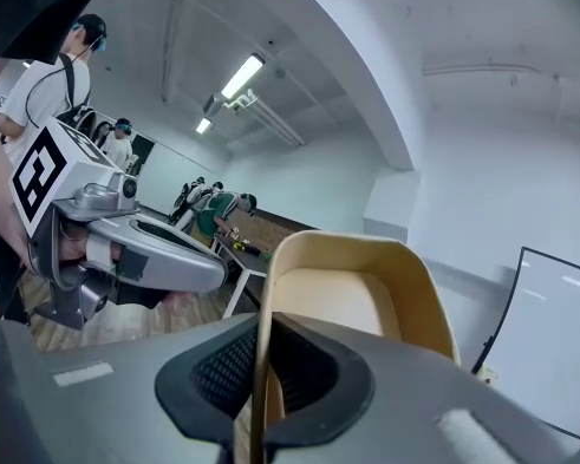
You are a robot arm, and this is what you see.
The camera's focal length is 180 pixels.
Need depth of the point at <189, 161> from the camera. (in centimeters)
Roughly 471.4 cm.

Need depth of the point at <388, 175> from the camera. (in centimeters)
Roughly 150.0 cm.

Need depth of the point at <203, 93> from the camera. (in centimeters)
Roughly 296.9 cm.

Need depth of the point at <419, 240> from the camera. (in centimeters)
Roughly 130.2 cm.

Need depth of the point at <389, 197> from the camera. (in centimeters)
Roughly 142.9 cm.

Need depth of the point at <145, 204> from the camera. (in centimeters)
Roughly 427.6 cm.

